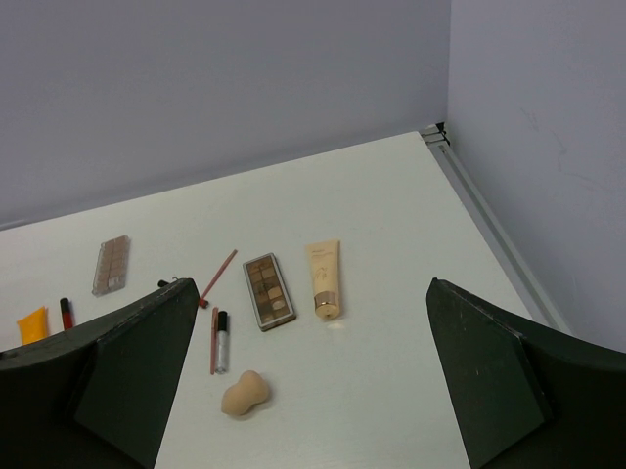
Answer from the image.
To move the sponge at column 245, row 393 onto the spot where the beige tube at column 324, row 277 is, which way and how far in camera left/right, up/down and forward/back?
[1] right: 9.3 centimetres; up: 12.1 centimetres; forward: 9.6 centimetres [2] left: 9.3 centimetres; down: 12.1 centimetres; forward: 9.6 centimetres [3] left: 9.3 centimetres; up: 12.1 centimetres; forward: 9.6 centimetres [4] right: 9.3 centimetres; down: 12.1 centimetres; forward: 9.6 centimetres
1
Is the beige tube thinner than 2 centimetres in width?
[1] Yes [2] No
2
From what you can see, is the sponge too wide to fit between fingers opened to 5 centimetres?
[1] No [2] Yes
1
